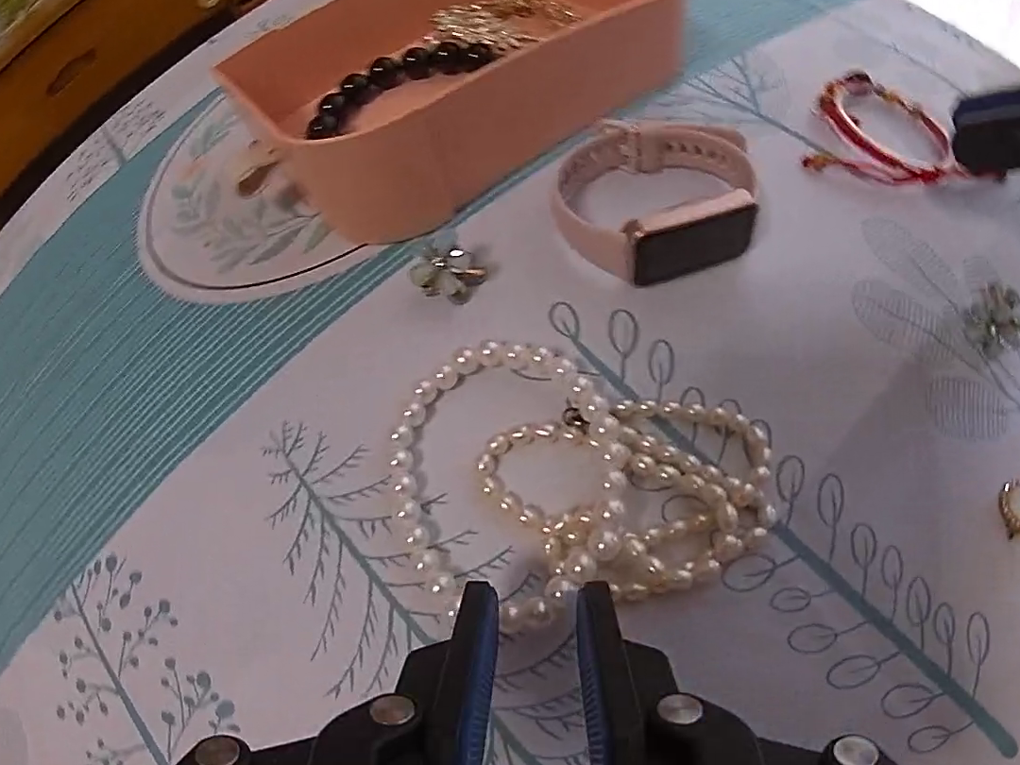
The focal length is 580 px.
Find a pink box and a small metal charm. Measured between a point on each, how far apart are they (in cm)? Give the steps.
Pink box: pixel (420, 150), depth ≈ 15.7 cm
Small metal charm: pixel (447, 274), depth ≈ 16.8 cm
Gap in the image plane ≈ 3.8 cm
Depth gap = 16.8 - 15.7 = 1.1 cm
Distance = sqrt(gap in the image plane^2 + depth gap^2) = sqrt(3.8^2 + 1.1^2) = 4.0 cm
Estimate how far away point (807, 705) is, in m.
0.121
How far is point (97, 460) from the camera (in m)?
0.175
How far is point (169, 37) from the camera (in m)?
0.547
